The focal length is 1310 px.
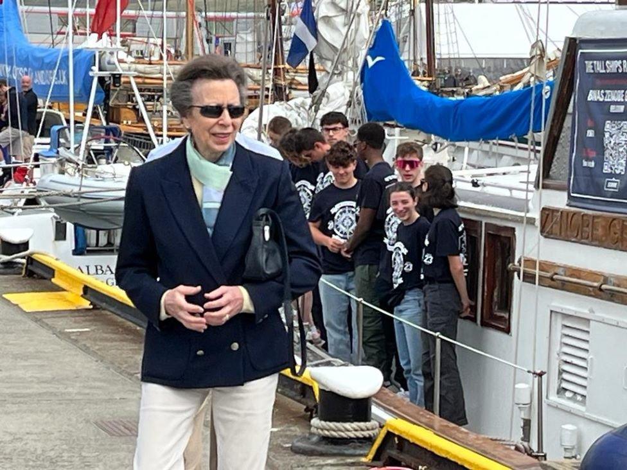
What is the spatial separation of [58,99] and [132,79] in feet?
11.0

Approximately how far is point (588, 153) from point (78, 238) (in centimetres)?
878

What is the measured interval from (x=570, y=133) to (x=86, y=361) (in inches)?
139

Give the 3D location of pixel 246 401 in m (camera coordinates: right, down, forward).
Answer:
(-0.20, 0.50, 3.96)

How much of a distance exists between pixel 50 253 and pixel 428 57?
7.44 metres

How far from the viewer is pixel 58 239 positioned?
47.8 feet

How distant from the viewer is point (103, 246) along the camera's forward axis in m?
14.7

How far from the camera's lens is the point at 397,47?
10961 mm

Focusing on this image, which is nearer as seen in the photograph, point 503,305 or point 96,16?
point 503,305

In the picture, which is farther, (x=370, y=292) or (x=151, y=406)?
(x=370, y=292)

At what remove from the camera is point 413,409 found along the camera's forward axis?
668cm

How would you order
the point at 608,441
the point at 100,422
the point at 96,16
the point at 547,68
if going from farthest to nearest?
1. the point at 96,16
2. the point at 547,68
3. the point at 100,422
4. the point at 608,441

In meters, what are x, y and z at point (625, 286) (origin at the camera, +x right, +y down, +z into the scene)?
(1.57, 0.26, 6.60)

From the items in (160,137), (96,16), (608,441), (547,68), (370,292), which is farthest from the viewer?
(160,137)

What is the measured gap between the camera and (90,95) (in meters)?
14.4

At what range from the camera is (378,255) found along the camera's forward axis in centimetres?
852

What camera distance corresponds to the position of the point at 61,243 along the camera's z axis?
14609 millimetres

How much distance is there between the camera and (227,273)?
3.91 metres

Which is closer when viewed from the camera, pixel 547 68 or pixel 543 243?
pixel 543 243

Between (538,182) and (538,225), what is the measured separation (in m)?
0.25

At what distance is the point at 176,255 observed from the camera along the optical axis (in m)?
3.90

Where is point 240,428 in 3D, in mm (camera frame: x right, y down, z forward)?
(-221, 587, 3977)

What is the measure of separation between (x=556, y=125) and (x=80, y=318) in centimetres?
441
